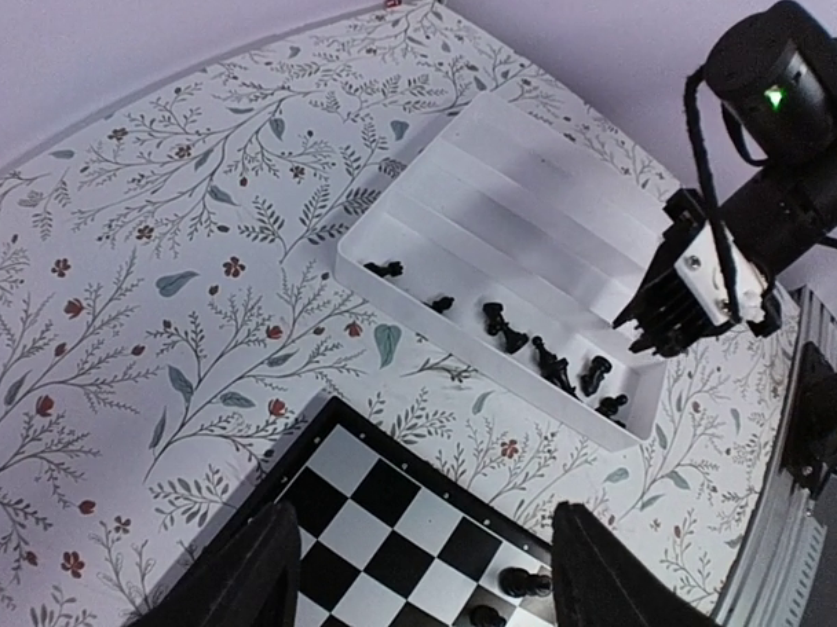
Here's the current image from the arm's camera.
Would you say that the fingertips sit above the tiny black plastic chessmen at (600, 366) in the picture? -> No
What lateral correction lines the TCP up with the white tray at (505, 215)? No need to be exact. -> 70 mm to the right
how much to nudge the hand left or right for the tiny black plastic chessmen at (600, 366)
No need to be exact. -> 137 mm to the right
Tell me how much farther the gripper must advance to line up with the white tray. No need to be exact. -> 333 mm
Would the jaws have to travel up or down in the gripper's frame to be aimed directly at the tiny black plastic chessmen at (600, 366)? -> Down
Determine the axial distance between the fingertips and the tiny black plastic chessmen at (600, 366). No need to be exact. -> 226 mm
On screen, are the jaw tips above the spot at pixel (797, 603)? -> Yes
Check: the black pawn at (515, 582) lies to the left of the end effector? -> No
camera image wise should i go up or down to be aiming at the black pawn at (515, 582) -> Down
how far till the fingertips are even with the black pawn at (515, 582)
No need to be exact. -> 83 mm
